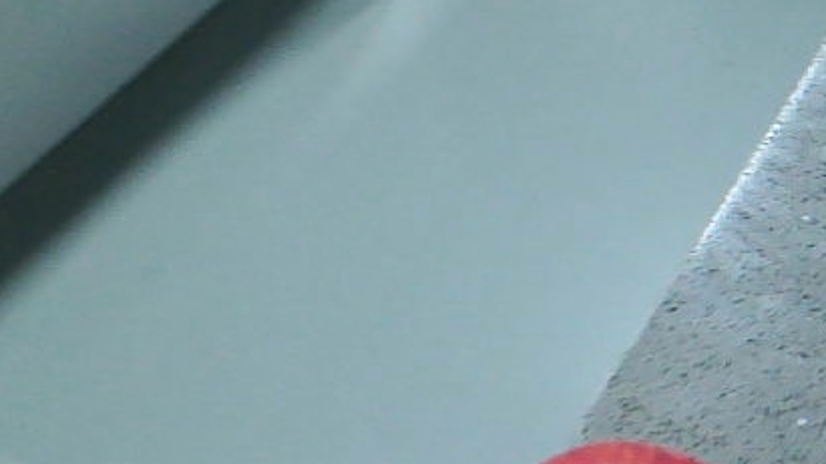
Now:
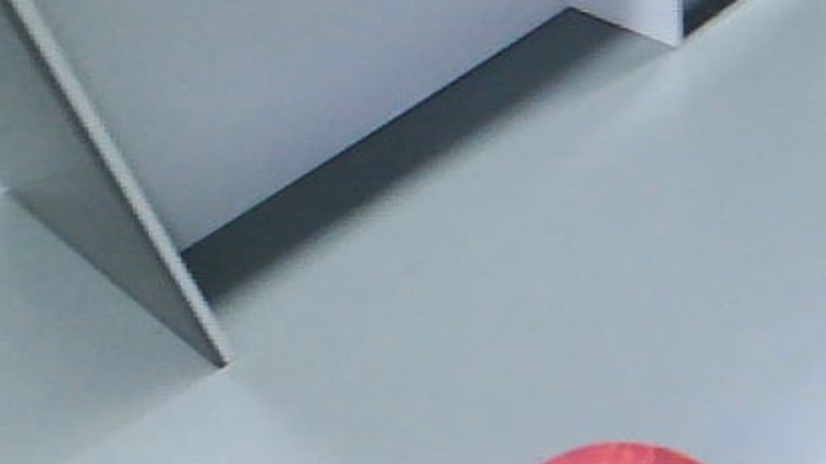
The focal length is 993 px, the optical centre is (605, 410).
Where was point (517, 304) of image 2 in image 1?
[276, 295]
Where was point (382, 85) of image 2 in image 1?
[81, 67]
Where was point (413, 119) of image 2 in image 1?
[126, 100]
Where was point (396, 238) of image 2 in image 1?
[129, 240]
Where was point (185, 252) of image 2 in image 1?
out of view
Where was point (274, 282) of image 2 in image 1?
out of view
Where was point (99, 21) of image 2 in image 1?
out of view
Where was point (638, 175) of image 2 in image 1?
[385, 131]
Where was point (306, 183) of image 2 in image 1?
[14, 192]
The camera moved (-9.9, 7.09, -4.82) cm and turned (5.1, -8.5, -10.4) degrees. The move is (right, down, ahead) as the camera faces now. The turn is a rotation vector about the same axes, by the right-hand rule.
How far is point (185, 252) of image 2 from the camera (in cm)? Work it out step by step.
Match in image 1: out of view, so can't triangulate
Depth by eye ≈ 182.4 cm
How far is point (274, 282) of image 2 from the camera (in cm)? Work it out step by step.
Match in image 1: out of view, so can't triangulate
Depth by eye ≈ 174.4 cm
